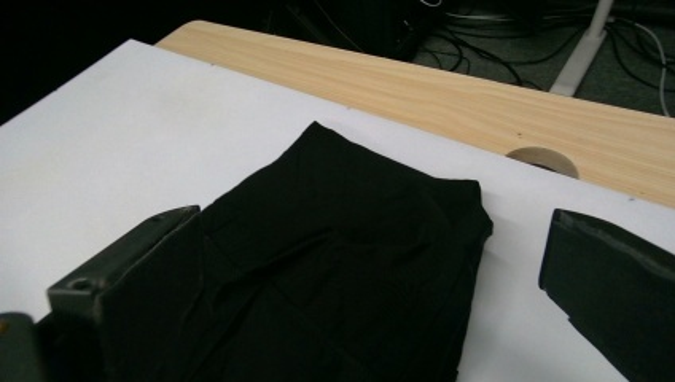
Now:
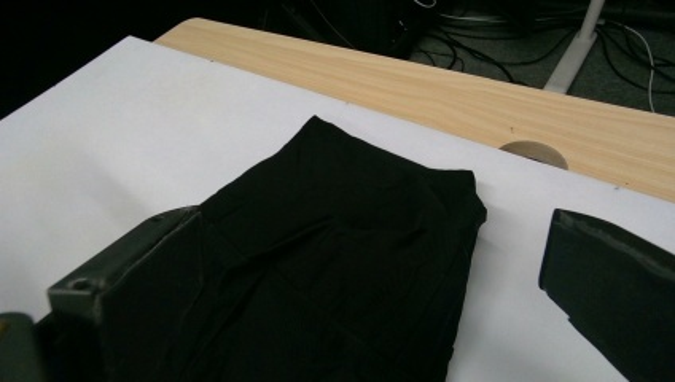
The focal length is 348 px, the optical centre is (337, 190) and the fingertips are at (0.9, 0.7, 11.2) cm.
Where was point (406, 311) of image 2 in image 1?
[407, 332]
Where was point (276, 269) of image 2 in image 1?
[273, 284]
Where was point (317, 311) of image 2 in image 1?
[315, 330]
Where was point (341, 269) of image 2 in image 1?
[340, 286]
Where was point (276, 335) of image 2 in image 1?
[272, 354]
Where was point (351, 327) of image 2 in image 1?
[349, 348]
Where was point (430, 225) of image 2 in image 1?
[433, 239]
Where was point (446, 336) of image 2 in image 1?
[449, 360]
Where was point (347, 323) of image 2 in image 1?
[346, 345]
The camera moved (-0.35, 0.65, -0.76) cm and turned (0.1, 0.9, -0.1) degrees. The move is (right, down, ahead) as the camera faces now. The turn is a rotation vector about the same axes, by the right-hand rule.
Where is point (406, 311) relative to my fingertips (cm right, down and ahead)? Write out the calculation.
Match in image 1: (407, 332)
Lens distortion: small
With the camera's turn undone = (407, 332) rotated by (-0.1, -0.9, 0.1) degrees = (401, 332)
Disparity in y = 332 − 311 = 21 px
Pixels from centre = 332 − 190 = 142 px
Depth = (focal length × move down − pixels from centre × move ahead) ÷ disparity = (348 × 0.65 − 142 × (-0.76)) ÷ 21 = (226.2 − (-107.92)) ÷ 21 = 334.12 ÷ 21 = 15.9 cm
Right of the camera = (x − centre x) × depth ÷ focal length = (406 − 337) × 15.9 ÷ 348 = 3.2 cm
Down from the camera = (y − centre y) × depth ÷ focal length = (311 − 190) × 15.9 ÷ 348 = 5.5 cm
From the fingertips = (right, down, depth) − fingertips = (3.2, 5.5, 15.9) − (0.9, 0.7, 11.2) = (2.3, 4.8, 4.7) cm
Would the fingertips close on that exact spot? no
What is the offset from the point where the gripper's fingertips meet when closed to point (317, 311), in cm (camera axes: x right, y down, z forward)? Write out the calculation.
Match in image 1: (315, 330)
Lens distortion: small
With the camera's turn undone = (315, 330) rotated by (-0.1, -0.9, 0.1) degrees = (309, 331)
Disparity in y = 331 − 311 = 20 px
Pixels from centre = 331 − 190 = 141 px
Depth = (focal length × move down − pixels from centre × move ahead) ÷ disparity = (348 × 0.65 − 141 × (-0.76)) ÷ 20 = (226.2 − (-107.16)) ÷ 20 = 333.36 ÷ 20 = 16.7 cm
Right of the camera = (x − centre x) × depth ÷ focal length = (317 − 337) × 16.7 ÷ 348 = -1.0 cm
Down from the camera = (y − centre y) × depth ÷ focal length = (311 − 190) × 16.7 ÷ 348 = 5.8 cm
From the fingertips = (right, down, depth) − fingertips = (-1.0, 5.8, 16.7) − (0.9, 0.7, 11.2) = (-1.9, 5.1, 5.5) cm
Would the fingertips close on that exact spot? no
